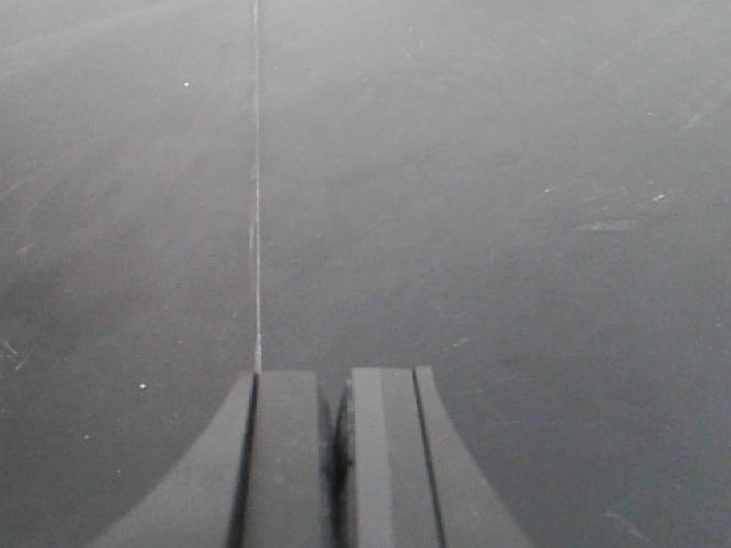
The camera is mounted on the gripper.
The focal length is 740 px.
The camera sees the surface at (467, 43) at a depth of 45 centimetres.
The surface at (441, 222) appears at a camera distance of 34 centimetres.
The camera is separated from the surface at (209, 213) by 38 centimetres.
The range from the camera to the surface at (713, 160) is 32 centimetres.
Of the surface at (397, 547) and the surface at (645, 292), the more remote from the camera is the surface at (645, 292).
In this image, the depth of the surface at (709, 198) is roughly 31 centimetres.
